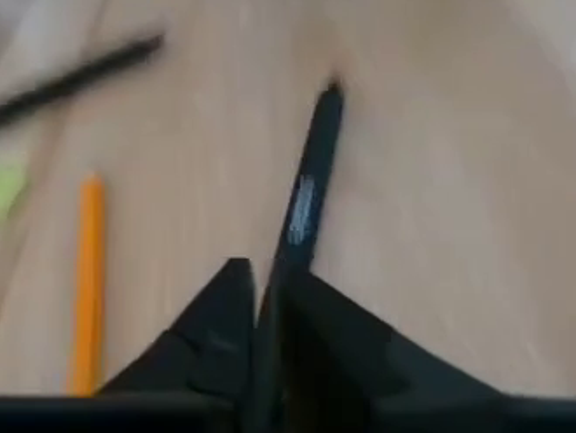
Q: distance camera the thin black pen at (304, 196)
Reply in plain English.
A: Roughly 17.3 cm.
Q: Measure the sideways offset of the thin black pen at (304, 196) from the jaws. Reply in plain English.
A: Close to 2.0 cm to the right.
